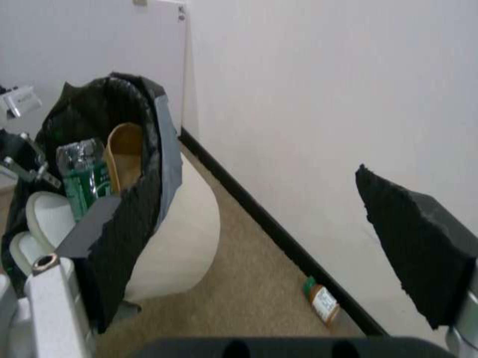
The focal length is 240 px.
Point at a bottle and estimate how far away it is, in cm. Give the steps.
Location: (323, 303)
Opposite edges: (311, 306), (329, 292)
Size in the image = √((329 − 311)² + (306 − 292)²) = 23 px
Physical size ≈ 5.5 cm
Depth = focal length × physical size / size in the image = 240 × 5.5 / 23 = 57.4 cm
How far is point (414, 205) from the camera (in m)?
0.087
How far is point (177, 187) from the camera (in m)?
0.322
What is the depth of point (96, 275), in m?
0.074
